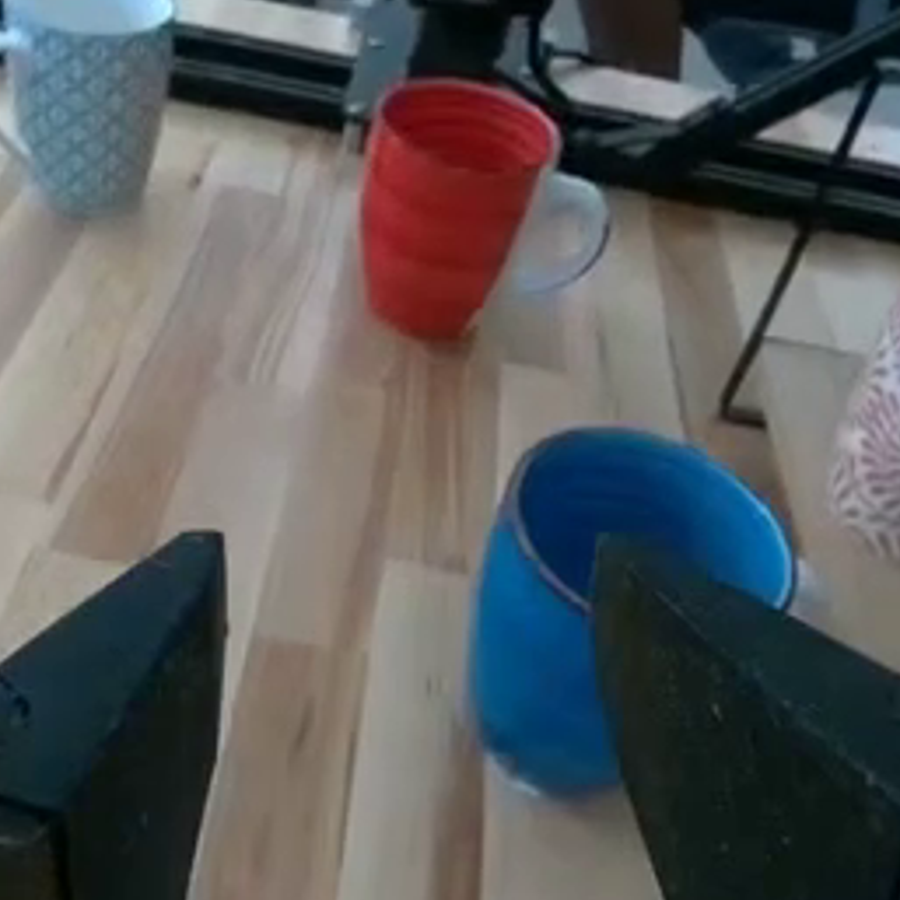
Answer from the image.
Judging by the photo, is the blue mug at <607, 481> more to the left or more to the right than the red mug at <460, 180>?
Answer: right
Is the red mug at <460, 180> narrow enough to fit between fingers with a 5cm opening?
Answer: No
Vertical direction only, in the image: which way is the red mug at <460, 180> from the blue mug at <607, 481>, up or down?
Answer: up
